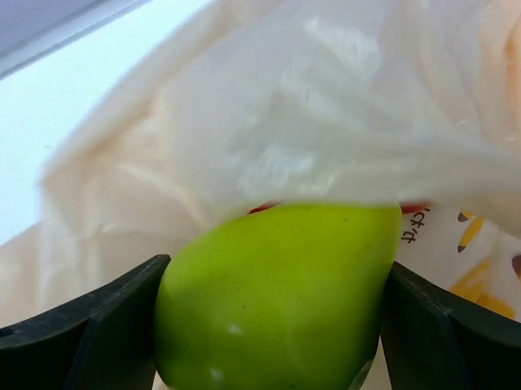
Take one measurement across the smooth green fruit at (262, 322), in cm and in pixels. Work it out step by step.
Real size ≈ 6.6 cm
Opposite edges: (154, 321), (379, 325)
Size in the image = √((379 - 154)² + (325 - 321)²) = 225 px
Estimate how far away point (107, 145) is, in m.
0.300
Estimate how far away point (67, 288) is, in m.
0.277
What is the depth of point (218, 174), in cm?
24.0
